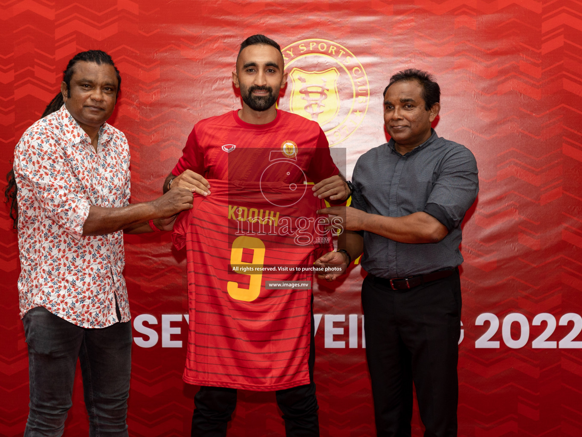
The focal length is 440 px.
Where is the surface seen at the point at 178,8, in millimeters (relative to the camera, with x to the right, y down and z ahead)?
(-687, -1285, 2695)

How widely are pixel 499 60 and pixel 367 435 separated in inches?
97.2

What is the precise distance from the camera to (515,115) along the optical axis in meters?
2.71

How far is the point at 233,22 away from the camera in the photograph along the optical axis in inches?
107

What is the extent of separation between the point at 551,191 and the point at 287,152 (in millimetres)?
1790

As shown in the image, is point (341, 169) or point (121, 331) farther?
point (341, 169)

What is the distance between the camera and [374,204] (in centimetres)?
206

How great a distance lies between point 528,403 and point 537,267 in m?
0.85

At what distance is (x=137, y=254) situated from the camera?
275cm

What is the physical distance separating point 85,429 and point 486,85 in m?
3.29

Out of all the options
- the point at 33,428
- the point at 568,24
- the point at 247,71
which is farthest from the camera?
the point at 568,24

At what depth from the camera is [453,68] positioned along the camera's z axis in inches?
107

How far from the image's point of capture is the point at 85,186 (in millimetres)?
1717

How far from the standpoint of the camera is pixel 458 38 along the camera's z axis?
2.70 metres

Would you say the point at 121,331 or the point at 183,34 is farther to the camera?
the point at 183,34

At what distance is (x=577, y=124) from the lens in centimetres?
270

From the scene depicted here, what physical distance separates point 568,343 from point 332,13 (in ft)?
8.19

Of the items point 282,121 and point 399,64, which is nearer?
point 282,121

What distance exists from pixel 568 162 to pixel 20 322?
351cm

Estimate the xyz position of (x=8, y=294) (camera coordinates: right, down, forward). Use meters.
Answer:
(-1.76, 0.47, 2.73)

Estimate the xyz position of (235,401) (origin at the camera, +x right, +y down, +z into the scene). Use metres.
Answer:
(-0.25, 0.81, 1.95)

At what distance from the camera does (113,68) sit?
1.81 metres

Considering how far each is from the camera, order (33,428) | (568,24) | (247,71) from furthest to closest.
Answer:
(568,24) > (247,71) > (33,428)
